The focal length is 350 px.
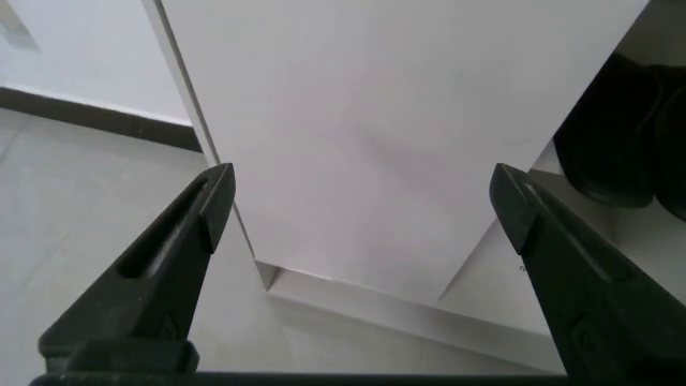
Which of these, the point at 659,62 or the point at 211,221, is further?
the point at 659,62

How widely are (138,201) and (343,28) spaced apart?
707mm

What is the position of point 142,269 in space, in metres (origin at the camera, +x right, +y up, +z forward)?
(-0.046, -0.018, 0.081)

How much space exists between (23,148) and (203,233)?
40.64 inches

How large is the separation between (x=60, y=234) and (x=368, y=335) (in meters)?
0.66

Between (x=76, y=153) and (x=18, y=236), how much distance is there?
214mm

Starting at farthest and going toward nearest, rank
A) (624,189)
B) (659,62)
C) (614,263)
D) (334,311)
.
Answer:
(334,311) > (659,62) > (624,189) > (614,263)

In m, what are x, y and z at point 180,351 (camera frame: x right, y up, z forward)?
(-0.028, -0.028, 0.061)

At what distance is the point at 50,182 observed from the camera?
2.565 feet

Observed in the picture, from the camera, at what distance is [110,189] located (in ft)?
2.53

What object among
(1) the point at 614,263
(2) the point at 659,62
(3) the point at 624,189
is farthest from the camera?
(2) the point at 659,62

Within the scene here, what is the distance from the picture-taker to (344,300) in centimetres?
63.5

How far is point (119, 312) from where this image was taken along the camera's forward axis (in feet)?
0.22

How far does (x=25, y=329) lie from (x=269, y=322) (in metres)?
0.44

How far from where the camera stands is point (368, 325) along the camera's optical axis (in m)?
0.63

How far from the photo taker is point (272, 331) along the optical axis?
0.61 m

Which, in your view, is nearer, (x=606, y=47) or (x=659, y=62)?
(x=606, y=47)

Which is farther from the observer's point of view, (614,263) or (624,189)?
(624,189)

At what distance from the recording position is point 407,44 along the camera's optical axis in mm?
217

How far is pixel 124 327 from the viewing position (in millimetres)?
64

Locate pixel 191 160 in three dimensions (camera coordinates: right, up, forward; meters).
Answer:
(-0.345, 0.073, 0.810)

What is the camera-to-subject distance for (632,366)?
6.4cm

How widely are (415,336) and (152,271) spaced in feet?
2.02
